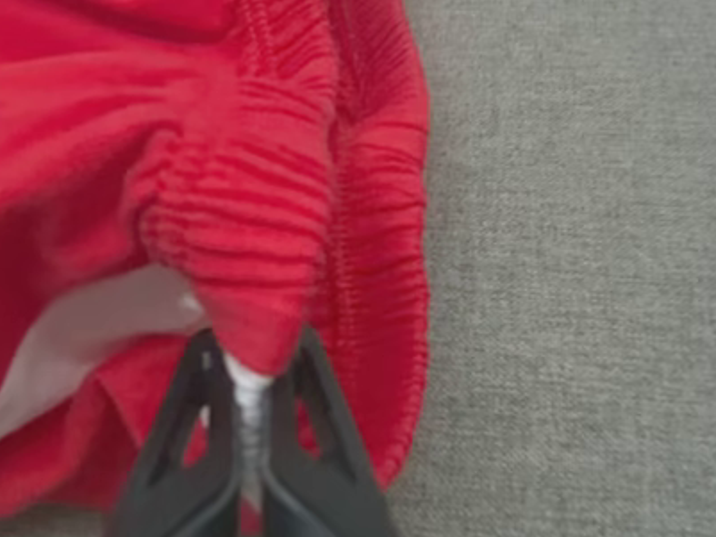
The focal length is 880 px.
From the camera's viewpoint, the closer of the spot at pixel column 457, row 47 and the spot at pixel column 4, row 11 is the spot at pixel column 4, row 11.
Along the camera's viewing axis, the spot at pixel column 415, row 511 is 5.9in out.
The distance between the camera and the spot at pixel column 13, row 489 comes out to 5.7in.
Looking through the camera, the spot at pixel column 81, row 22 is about 7.0in away.
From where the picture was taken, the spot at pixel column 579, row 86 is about 8.1in away.
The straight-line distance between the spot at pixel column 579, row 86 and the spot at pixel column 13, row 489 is 5.8in.
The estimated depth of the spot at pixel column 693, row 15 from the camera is 8.6in.
